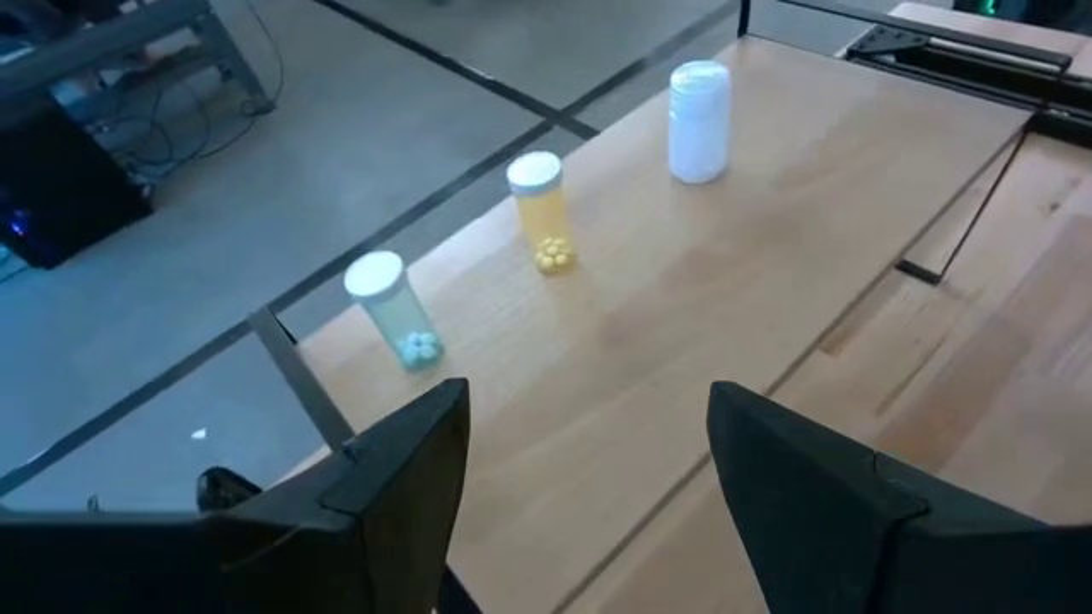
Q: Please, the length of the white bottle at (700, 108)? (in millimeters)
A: 66
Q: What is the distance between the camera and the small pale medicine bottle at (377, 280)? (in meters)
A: 0.234
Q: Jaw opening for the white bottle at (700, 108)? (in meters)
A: 0.032
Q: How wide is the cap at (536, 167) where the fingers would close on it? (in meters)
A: 0.026
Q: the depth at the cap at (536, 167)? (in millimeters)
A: 262
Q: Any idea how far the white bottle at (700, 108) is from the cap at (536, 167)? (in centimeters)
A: 10.2
